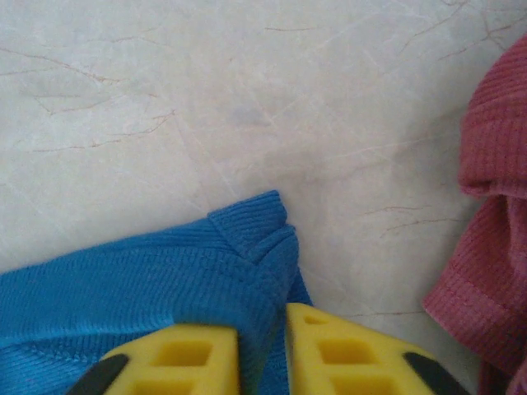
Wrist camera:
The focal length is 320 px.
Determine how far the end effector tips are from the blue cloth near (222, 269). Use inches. 0.8
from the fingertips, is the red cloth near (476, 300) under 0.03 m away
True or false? False.
